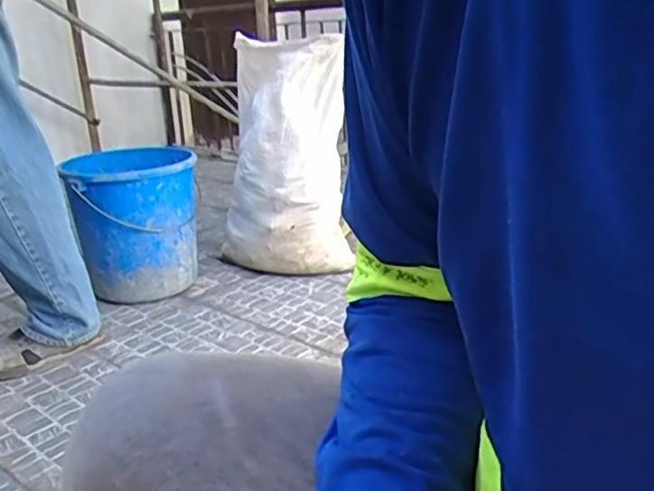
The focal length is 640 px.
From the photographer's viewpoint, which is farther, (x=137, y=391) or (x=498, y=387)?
(x=137, y=391)

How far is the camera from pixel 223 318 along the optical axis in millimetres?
1559

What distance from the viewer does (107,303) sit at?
1.58 m

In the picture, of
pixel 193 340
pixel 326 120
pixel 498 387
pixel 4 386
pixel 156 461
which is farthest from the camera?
pixel 326 120

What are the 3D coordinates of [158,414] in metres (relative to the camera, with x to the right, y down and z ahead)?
(-0.093, 0.094, 0.354)

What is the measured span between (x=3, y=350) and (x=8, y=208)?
0.33 metres

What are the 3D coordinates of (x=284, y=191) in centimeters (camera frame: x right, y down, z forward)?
(-11.2, -14.1, 167.7)

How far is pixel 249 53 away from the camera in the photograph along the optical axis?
1.66 m

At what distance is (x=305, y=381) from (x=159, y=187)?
1220 millimetres

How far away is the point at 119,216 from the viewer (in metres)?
1.51

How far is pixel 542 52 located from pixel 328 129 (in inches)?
60.27

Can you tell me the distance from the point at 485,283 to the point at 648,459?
7.7 cm

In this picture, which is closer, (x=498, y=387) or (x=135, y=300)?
(x=498, y=387)

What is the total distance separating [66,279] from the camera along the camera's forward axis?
1.32 meters

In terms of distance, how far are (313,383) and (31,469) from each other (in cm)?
84.3

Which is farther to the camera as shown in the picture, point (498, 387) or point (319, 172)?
point (319, 172)

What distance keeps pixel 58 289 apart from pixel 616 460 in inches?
49.50

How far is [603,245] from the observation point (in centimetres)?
17.6

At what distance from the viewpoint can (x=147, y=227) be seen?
1.58m

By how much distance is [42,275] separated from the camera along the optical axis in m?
1.25

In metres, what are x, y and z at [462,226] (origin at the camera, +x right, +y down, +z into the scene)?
(0.051, -0.007, 0.240)

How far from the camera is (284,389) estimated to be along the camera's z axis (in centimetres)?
39.1

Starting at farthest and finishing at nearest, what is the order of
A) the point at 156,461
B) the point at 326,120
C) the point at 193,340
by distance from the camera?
the point at 326,120 → the point at 193,340 → the point at 156,461
